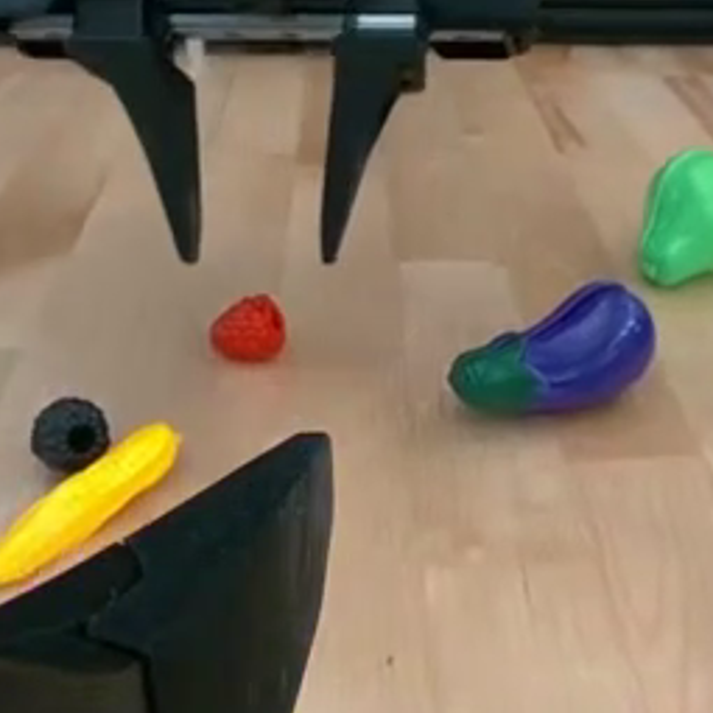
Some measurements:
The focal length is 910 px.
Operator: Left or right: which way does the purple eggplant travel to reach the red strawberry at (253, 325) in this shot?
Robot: left
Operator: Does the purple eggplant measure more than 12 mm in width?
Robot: yes
